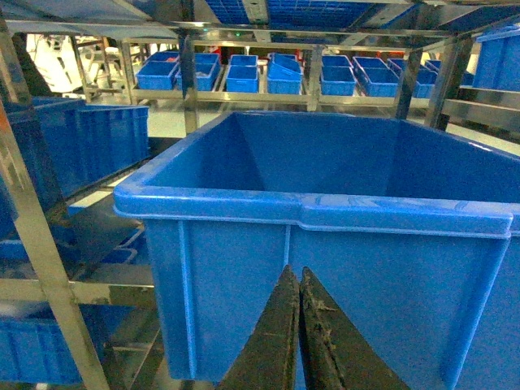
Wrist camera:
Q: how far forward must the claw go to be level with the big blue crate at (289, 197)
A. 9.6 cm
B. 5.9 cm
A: A
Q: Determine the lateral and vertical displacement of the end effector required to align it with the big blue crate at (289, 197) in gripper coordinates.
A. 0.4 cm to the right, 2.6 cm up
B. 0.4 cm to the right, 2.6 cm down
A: B
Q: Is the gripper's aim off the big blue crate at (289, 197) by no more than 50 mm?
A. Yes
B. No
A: A
